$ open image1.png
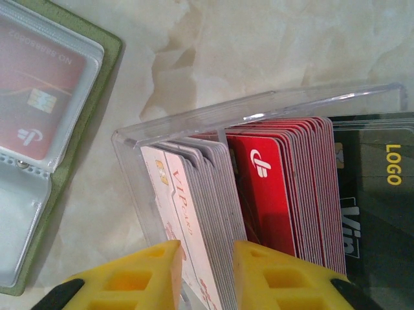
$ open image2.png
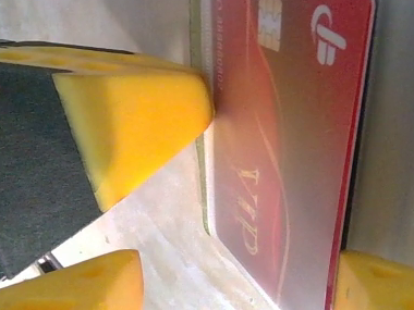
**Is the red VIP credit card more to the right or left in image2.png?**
Right

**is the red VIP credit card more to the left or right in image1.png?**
Left

